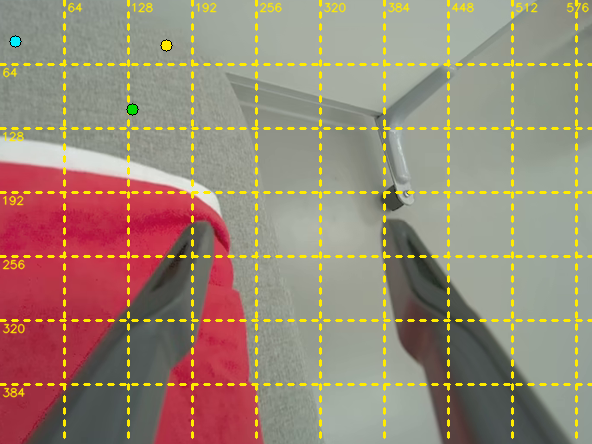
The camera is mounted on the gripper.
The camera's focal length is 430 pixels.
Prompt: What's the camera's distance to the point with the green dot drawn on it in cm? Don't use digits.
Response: twenty-two centimetres

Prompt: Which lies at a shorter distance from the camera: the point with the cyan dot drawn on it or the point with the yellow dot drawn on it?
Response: the point with the cyan dot drawn on it

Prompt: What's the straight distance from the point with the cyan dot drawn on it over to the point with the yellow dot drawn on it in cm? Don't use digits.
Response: nine centimetres

